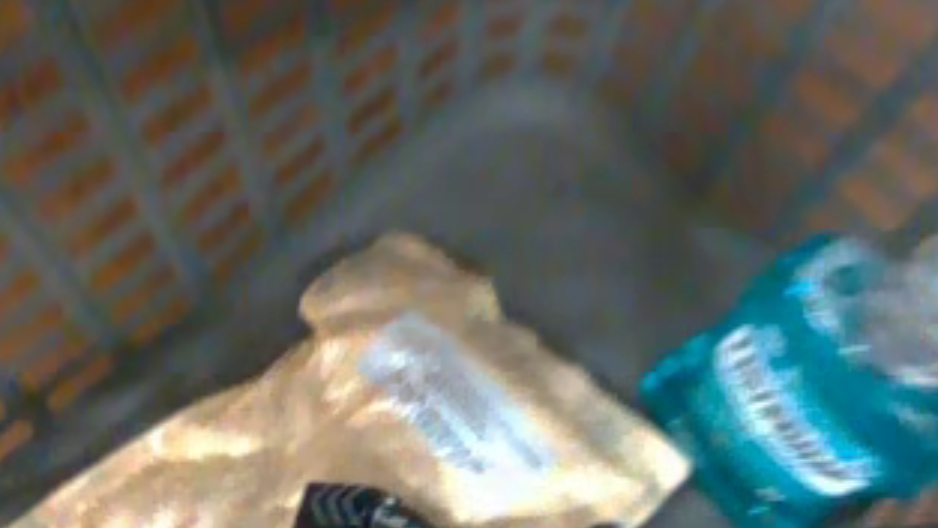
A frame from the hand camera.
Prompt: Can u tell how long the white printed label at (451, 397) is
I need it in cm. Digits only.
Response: 8.1

